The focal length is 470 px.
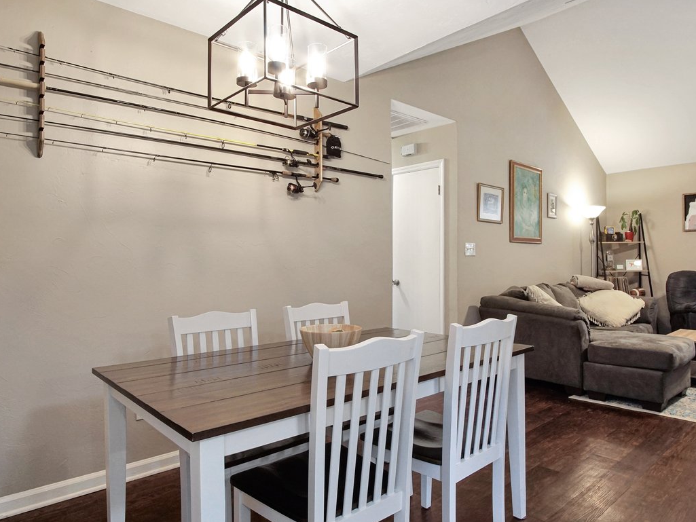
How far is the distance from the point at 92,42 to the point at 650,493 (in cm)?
336

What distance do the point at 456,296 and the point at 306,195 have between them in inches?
71.2

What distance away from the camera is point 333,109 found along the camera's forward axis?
10.5ft

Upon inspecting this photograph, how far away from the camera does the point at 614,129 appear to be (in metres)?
5.70

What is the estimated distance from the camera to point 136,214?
94.0 inches

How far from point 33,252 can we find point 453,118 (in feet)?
10.9

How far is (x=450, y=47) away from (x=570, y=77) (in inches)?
94.7

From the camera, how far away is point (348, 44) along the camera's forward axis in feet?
8.91

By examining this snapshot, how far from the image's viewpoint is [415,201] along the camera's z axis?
451cm

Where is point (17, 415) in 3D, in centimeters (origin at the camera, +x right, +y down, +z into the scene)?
(-143, 67, 209)

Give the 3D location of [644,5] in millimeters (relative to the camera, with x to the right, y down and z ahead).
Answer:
(2657, -2290, 4168)

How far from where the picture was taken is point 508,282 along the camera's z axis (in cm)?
475

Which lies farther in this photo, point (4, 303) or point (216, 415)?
point (4, 303)

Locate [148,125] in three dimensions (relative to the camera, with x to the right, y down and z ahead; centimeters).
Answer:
(-101, -69, 242)

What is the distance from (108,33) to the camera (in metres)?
2.32

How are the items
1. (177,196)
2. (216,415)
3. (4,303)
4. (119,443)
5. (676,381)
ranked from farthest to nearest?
(676,381) → (177,196) → (4,303) → (119,443) → (216,415)

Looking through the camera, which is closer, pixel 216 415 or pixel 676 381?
pixel 216 415

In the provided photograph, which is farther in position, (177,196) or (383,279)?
(383,279)

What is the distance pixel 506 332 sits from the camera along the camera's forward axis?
1.76m

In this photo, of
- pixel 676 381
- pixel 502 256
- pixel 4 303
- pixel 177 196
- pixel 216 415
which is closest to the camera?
pixel 216 415

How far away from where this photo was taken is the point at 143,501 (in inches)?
84.7

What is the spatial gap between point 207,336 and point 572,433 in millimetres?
2295

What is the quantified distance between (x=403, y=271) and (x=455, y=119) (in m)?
1.48
